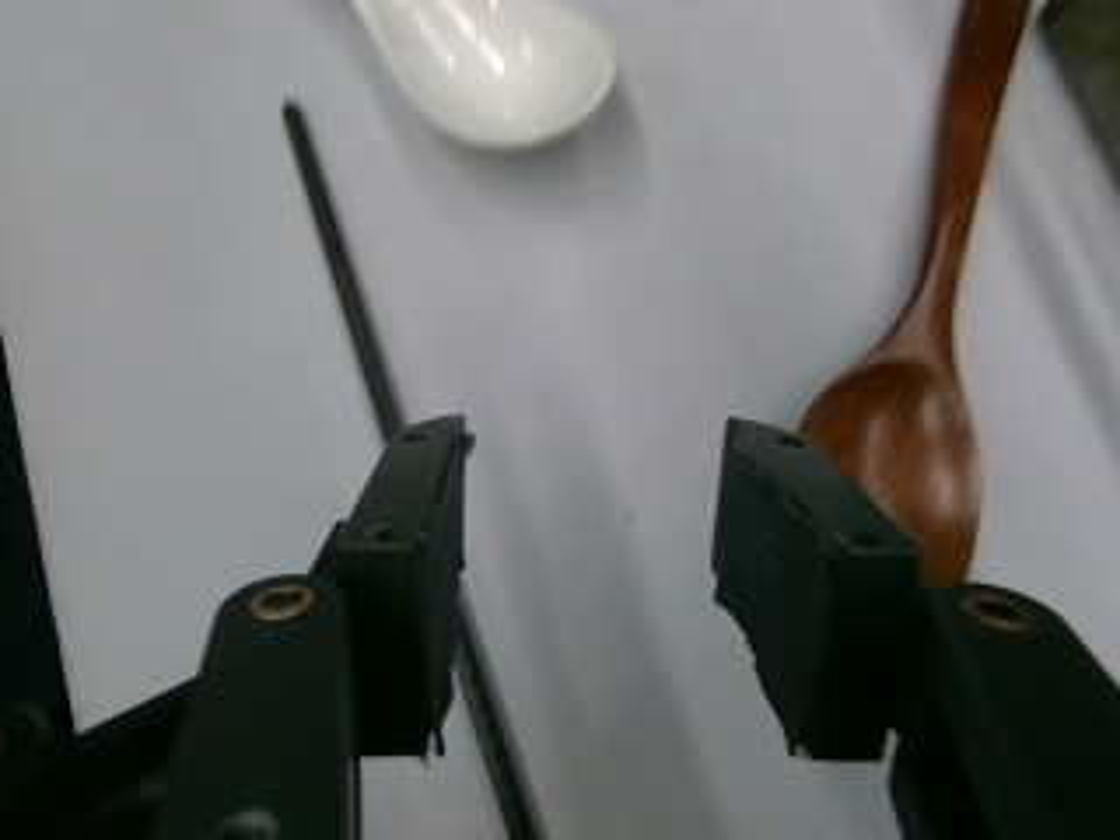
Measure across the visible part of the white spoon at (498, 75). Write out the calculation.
Physical size ~ 4.9 cm
Opposite edges: (393, 75), (614, 75)
Apparent size = 614 - 393 = 221 px
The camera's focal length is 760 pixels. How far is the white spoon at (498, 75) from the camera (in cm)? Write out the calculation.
Distance = focal length * physical size / apparent size = 760 * 4.9 / 221 = 16.9 cm
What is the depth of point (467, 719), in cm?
15.1
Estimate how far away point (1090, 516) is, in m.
0.166
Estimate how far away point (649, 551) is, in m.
0.160
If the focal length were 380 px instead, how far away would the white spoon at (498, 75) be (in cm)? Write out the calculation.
Distance = focal length * physical size / apparent size = 380 * 4.9 / 221 = 8.4 cm
